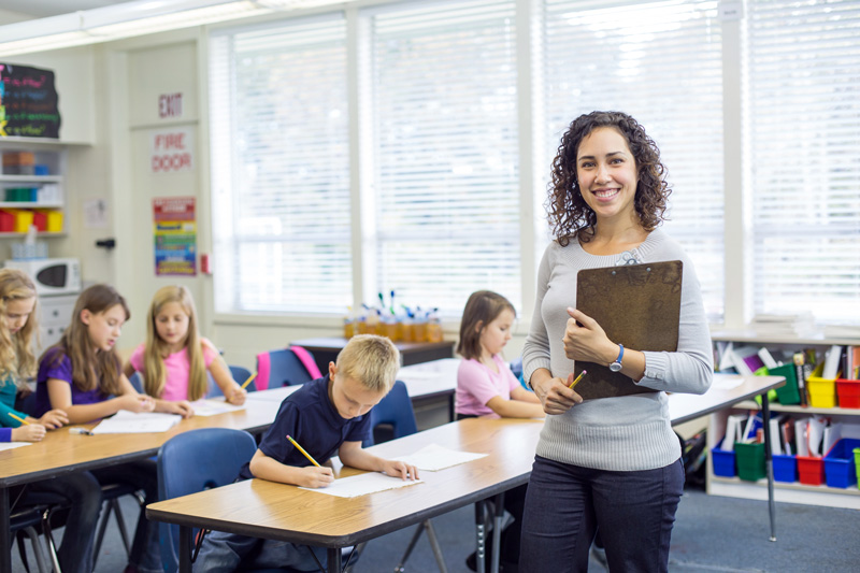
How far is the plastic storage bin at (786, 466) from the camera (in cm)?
435.9
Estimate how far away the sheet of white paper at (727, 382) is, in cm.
381.5
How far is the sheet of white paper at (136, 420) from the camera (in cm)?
313.9
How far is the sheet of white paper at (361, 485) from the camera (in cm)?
226.0
